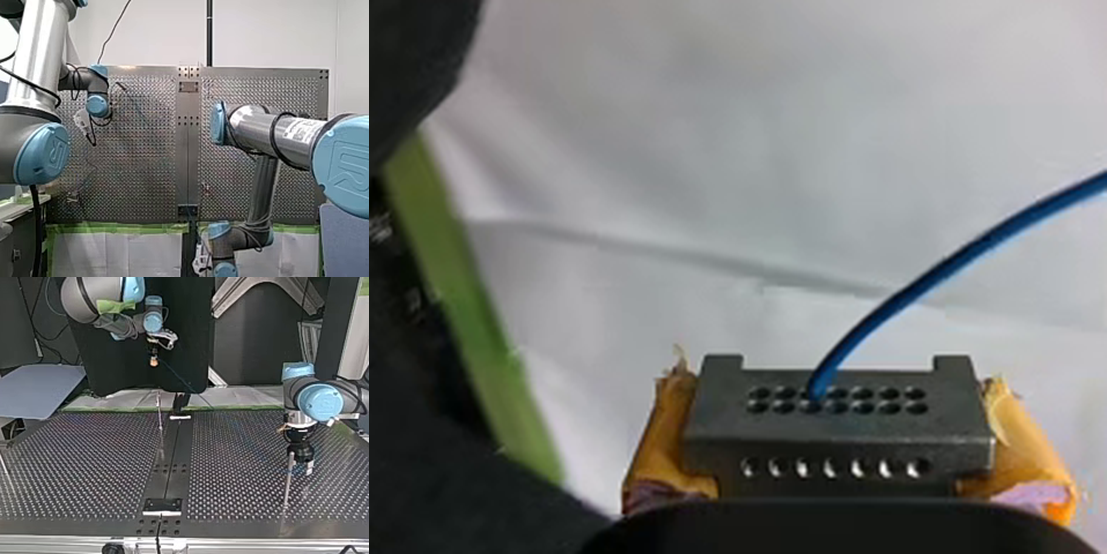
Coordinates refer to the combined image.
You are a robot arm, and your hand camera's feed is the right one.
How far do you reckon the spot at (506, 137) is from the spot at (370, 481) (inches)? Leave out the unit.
9.6
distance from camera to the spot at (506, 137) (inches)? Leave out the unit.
19.0
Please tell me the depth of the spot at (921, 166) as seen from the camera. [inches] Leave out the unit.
14.8
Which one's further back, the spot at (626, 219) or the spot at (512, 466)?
spot at (512, 466)
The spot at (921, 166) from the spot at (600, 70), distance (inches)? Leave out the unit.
6.5
